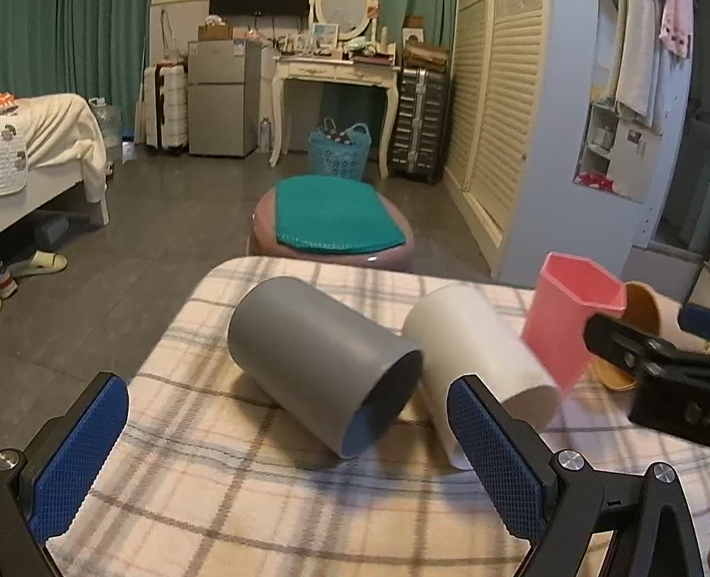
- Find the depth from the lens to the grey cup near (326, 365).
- 187 millimetres
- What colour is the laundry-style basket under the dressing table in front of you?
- Light blue
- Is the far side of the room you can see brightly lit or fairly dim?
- Fairly dim
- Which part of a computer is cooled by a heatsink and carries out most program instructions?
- The CPU
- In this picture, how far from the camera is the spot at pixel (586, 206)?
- 1270 millimetres
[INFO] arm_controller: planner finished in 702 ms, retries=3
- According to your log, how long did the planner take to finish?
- The planner took 702 ms to finish.
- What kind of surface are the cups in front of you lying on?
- A plaid cloth
